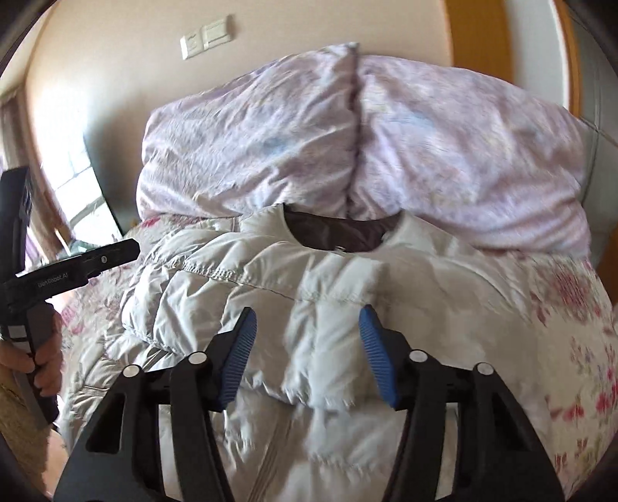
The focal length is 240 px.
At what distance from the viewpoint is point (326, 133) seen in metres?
0.378

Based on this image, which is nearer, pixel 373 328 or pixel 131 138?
pixel 373 328

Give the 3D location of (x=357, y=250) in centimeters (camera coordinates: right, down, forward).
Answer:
(7.2, -0.1, 34.3)

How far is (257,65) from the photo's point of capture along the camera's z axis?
44.8 centimetres

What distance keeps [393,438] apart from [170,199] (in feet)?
2.063

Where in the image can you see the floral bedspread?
(571, 347)

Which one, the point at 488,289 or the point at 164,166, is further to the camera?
the point at 164,166

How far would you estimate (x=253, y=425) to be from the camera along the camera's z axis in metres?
0.150

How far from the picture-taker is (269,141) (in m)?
0.410

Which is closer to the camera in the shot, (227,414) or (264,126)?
(227,414)

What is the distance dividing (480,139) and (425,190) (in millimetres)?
137

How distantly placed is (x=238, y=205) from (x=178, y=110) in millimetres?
364

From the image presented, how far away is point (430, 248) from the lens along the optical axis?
0.300m

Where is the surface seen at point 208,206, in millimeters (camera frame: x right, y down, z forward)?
(-219, -98, 483)

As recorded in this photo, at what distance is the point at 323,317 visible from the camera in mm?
185

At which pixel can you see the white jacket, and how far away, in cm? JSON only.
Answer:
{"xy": [331, 309], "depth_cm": 18.7}

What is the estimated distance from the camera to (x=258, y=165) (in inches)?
16.69

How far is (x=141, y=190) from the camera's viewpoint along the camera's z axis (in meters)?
0.551

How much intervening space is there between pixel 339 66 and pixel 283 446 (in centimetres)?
54.9
